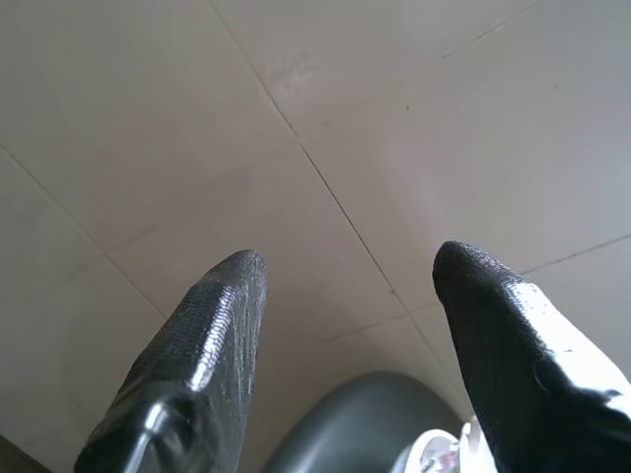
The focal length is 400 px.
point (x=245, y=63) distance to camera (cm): 30.8
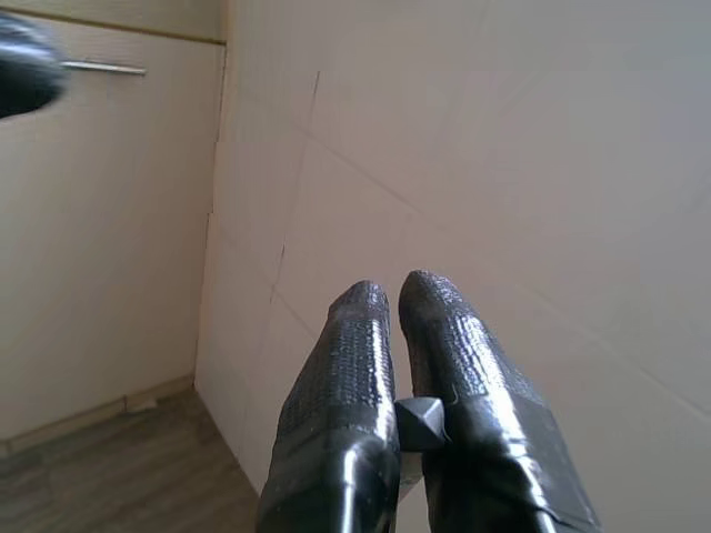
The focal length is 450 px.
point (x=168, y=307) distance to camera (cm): 83.5
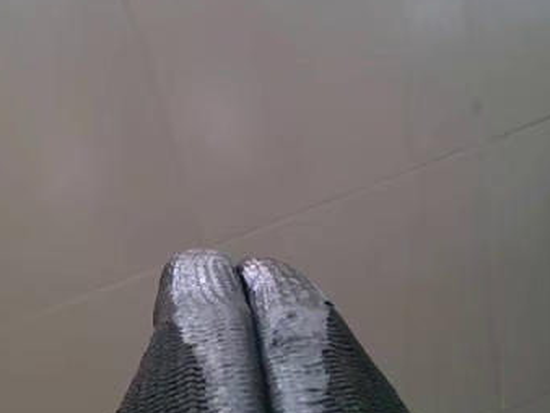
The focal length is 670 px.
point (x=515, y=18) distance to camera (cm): 43.7
